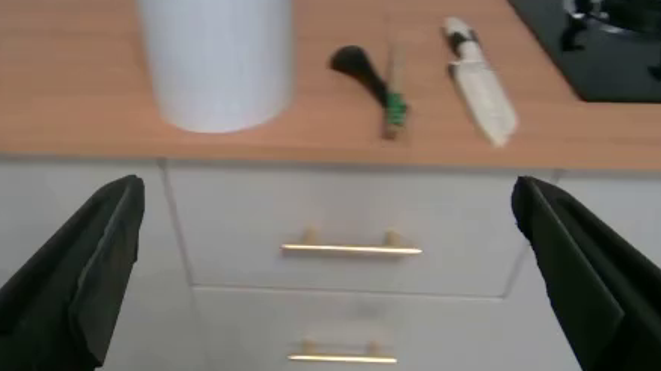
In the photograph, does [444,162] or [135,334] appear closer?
[444,162]

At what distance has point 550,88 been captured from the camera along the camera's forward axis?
1.816 ft

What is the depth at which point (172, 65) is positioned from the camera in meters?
0.416

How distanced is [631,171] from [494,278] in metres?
0.197

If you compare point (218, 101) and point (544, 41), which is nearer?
point (218, 101)

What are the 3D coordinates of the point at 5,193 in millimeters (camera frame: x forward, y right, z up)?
(513, -357, -9)

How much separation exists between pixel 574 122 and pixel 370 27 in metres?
0.282

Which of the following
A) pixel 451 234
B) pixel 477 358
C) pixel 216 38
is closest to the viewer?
pixel 216 38

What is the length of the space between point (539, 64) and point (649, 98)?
118mm

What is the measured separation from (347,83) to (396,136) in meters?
0.102

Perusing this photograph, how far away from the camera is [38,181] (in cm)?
49.9

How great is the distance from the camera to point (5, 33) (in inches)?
24.54

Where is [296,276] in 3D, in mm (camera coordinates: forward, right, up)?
(604, -43, -113)

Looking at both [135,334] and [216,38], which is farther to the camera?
[135,334]

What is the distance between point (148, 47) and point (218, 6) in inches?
3.18

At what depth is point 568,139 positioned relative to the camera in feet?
1.586

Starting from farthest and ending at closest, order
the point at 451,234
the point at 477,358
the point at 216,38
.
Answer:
the point at 477,358
the point at 451,234
the point at 216,38

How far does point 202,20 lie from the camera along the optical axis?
1.284ft

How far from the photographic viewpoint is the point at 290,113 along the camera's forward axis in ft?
1.618

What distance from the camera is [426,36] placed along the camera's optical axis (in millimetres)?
637

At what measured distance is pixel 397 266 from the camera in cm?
58.7

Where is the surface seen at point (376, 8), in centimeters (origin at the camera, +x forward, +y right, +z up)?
(70.9, 6.4, 25.1)

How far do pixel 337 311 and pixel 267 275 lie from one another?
0.116 meters
